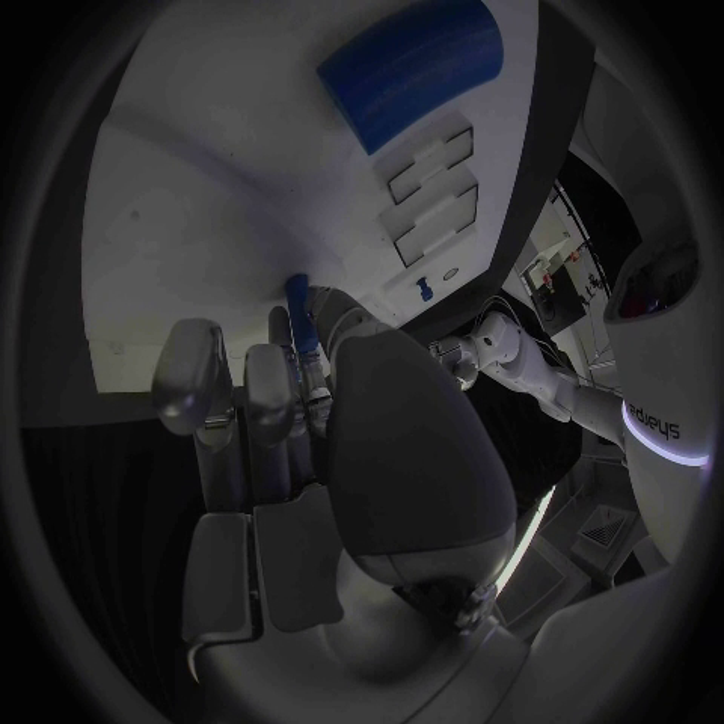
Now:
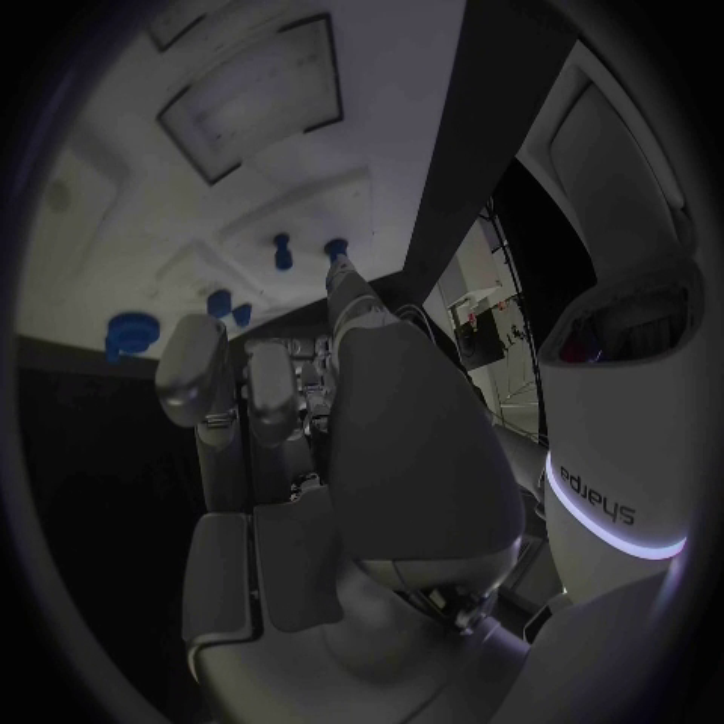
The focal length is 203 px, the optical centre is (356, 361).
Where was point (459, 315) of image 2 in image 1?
[533, 279]
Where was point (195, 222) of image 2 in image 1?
[370, 282]
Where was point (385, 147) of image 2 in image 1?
[484, 212]
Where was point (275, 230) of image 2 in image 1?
[419, 276]
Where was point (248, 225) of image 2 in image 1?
[402, 277]
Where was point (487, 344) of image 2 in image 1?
[567, 303]
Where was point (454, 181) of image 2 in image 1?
[522, 206]
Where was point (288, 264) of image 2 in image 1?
[430, 297]
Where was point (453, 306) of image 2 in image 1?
[525, 272]
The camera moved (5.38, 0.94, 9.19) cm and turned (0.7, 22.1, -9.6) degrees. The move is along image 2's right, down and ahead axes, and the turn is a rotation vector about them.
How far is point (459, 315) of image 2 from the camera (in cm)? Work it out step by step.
Match in image 1: (533, 279)
Lens distortion: too large to triangulate
Estimated depth: about 153.5 cm
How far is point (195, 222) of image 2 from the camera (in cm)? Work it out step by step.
Match in image 1: (370, 282)
Lens distortion: too large to triangulate
Estimated depth: about 9.4 cm
